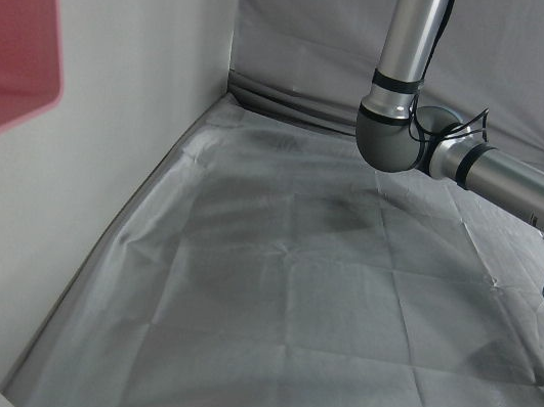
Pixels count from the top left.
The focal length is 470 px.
Range to point <474, 214>?
A) 4649 mm
B) 2202 mm
C) 9814 mm
D) 1043 mm
Answer:
D
Range to point <458, 79>?
A) 1223 mm
B) 2658 mm
C) 562 mm
Answer:
A
Range to point <44, 165>?
A) 897 mm
B) 499 mm
Answer:
B
Range to point <76, 101>?
A) 537 mm
B) 999 mm
Answer:
A
Range to point <538, 298>?
A) 1508 mm
B) 825 mm
Answer:
B
Range to point <291, 112>?
A) 1985 mm
B) 1323 mm
Answer:
B
What's the distance between point <291, 112> and point <512, 394>?
A) 898 mm
B) 1458 mm
C) 553 mm
D) 340 mm
Answer:
A
Depth of point <512, 394> from the viewer?
A) 1111 mm
B) 1949 mm
C) 633 mm
Answer:
C
